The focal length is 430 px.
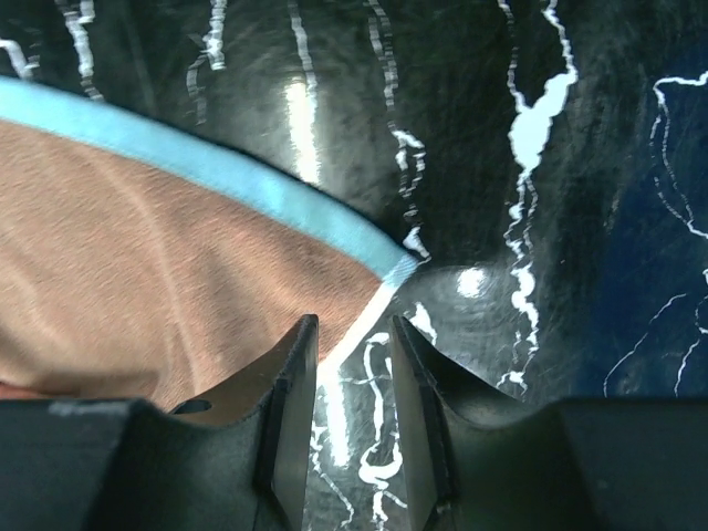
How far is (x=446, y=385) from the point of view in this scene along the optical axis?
8.7 cm

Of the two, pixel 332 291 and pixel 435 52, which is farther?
pixel 332 291

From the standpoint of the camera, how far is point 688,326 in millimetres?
146

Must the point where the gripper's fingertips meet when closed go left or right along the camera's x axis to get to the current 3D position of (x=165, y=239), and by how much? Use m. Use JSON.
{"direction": "left", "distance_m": 0.071}

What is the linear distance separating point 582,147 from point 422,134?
0.154 feet

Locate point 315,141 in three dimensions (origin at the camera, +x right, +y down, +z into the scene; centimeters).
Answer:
(-1.4, -4.2, 14.2)

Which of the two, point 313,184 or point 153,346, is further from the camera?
point 153,346

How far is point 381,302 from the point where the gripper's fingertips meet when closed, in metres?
0.023

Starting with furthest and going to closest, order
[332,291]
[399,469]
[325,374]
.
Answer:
[399,469] → [325,374] → [332,291]

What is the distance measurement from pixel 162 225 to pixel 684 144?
6.69 inches

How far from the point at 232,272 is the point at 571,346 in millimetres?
131

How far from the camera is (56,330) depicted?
0.213 m

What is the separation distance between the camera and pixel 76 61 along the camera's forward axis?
14.7 centimetres

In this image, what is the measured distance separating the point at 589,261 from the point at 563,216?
0.019 m

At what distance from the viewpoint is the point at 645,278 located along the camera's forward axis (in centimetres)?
14.1

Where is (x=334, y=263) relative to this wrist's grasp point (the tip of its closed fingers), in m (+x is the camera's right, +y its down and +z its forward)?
(-0.007, -0.022, 0.012)

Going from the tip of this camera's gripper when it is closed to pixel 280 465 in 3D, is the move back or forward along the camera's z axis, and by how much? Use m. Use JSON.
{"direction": "back", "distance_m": 0.073}

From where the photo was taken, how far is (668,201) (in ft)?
0.418

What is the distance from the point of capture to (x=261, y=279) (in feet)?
0.550

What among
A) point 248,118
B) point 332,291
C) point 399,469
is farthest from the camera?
point 399,469

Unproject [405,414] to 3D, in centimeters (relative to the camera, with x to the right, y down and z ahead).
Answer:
(1.1, 3.5, 10.4)

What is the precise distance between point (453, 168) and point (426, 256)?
3.3 centimetres

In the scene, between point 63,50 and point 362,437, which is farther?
point 362,437

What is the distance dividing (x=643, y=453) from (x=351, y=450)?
0.674 feet

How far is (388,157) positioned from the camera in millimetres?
140

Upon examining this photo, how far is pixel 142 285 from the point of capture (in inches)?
7.36

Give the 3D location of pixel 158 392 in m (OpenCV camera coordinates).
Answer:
(-0.099, 0.061, 0.214)
